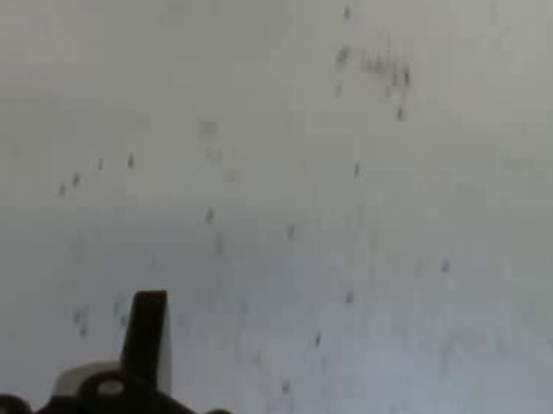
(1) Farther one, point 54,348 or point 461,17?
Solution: Point 461,17
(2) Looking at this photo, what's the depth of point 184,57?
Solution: 43.1 cm
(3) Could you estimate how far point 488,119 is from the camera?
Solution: 42.0 cm
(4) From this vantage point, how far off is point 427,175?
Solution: 40.9 cm
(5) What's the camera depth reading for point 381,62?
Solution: 43.1 cm
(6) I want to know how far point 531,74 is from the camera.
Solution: 42.9 cm
